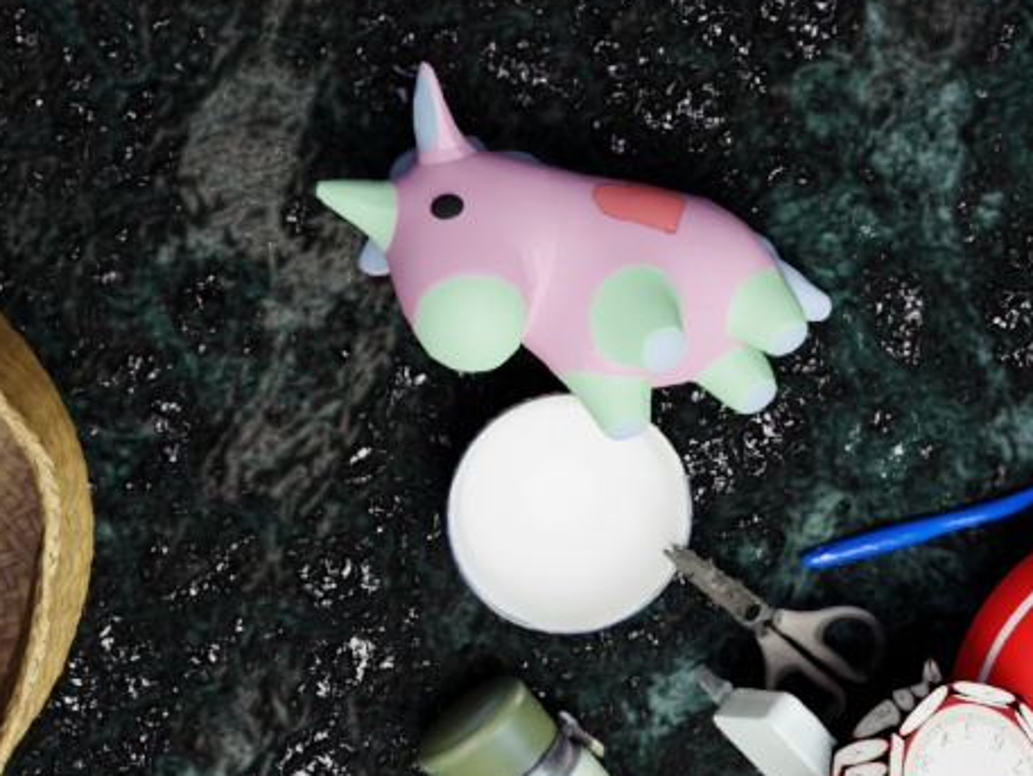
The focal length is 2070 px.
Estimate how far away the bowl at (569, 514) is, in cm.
101.6
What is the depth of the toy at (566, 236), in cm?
96.7
